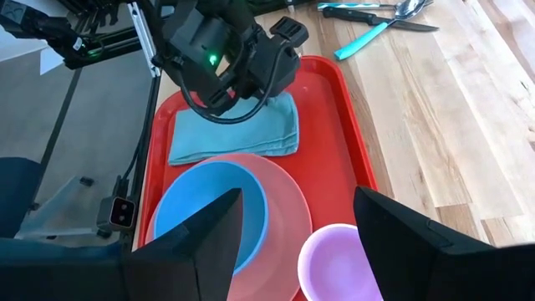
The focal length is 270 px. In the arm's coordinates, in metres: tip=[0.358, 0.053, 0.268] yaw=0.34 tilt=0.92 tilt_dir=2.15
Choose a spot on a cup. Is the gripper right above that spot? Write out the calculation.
Cup: at (339, 267)
Where the gripper would land: (342, 266)
Gap right in the picture ≈ -0.003 m
Gap up in the picture ≈ -0.001 m
Picture right, in the arm's axes = (cos(yaw), sin(yaw)) = (cos(0.34), sin(0.34)) = (0.943, 0.333)
Picture up, in the arm's axes = (-sin(yaw), cos(yaw)) = (-0.333, 0.943)
Move = gap right × picture right + gap up × picture up = -0.003 × (0.943, 0.333) + (-0.001) × (-0.333, 0.943) = (-0.002, -0.002) m
Target = tip + move = (0.358, 0.053) + (-0.002, -0.002) = (0.356, 0.051) m
Distance to move = √((-0.002)² + (-0.002)²) = 0.003 m
Lined up (within 0.02 m)? 0.003 < 0.02, so yes
